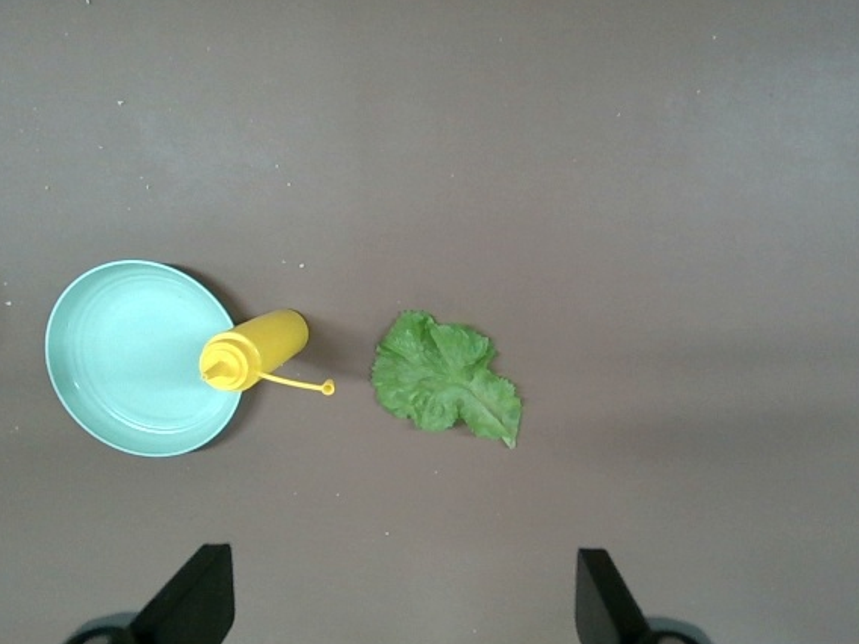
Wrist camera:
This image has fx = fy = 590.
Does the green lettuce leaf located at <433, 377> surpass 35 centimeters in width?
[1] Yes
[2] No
2
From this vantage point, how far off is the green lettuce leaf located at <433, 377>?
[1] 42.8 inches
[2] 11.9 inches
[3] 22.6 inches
3
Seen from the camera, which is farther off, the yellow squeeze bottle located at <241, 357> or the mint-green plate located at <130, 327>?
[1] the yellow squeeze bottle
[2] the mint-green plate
2
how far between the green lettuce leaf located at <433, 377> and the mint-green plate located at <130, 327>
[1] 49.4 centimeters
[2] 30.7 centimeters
2
